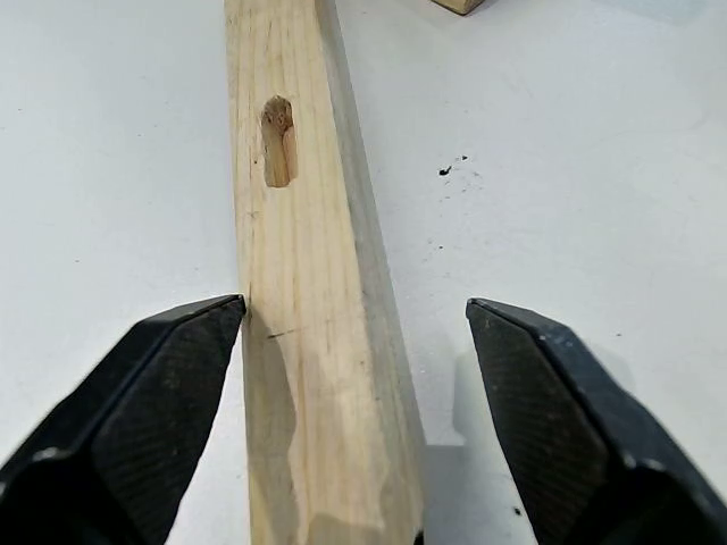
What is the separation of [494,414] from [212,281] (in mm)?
96

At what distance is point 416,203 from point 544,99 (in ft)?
0.21

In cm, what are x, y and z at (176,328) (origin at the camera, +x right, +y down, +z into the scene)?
(-3.7, 0.8, 6.9)

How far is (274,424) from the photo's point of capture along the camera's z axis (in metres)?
0.09

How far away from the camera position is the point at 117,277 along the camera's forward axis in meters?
0.12

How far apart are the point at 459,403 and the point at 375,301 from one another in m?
0.04

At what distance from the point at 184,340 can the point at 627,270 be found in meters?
0.12

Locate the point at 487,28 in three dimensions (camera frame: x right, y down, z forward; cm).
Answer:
(5.0, -10.5, 13.8)

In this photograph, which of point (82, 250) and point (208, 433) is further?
point (82, 250)

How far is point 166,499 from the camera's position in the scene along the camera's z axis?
6.4 cm

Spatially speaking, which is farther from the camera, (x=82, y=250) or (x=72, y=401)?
(x=82, y=250)

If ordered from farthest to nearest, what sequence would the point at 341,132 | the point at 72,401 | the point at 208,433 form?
1. the point at 341,132
2. the point at 208,433
3. the point at 72,401

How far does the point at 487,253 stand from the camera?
112 mm

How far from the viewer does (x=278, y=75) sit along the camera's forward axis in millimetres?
115

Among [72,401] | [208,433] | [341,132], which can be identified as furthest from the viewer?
[341,132]

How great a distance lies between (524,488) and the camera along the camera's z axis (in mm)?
72

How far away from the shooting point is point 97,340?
11.5cm

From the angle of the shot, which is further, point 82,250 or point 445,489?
point 82,250

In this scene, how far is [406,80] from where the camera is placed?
0.13 m

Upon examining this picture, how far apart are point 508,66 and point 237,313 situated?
0.440ft

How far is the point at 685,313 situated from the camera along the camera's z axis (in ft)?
0.33

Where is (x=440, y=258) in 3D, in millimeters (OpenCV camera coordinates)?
(25, -10, 113)

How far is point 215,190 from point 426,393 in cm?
10.3
